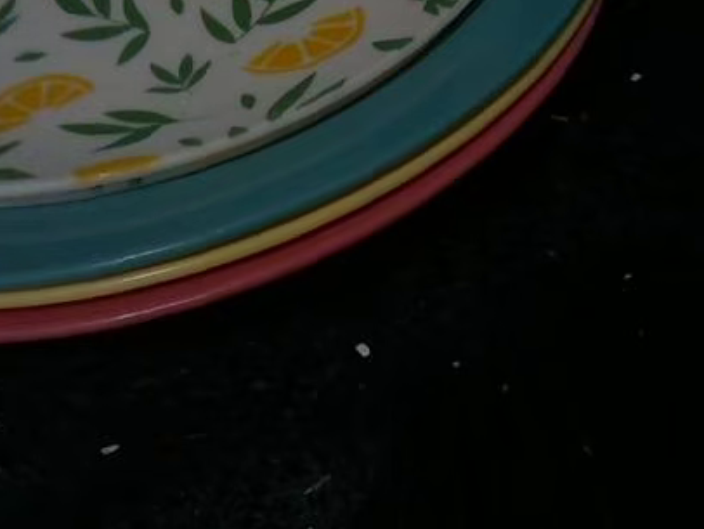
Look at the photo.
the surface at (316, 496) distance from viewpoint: 11.1 centimeters
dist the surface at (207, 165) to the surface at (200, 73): 2.6 centimeters
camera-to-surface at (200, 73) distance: 13.1 centimeters
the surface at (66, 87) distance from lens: 13.3 centimeters
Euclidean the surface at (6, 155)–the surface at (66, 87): 1.8 centimeters
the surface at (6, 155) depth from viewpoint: 12.3 centimeters
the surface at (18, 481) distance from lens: 12.1 centimeters
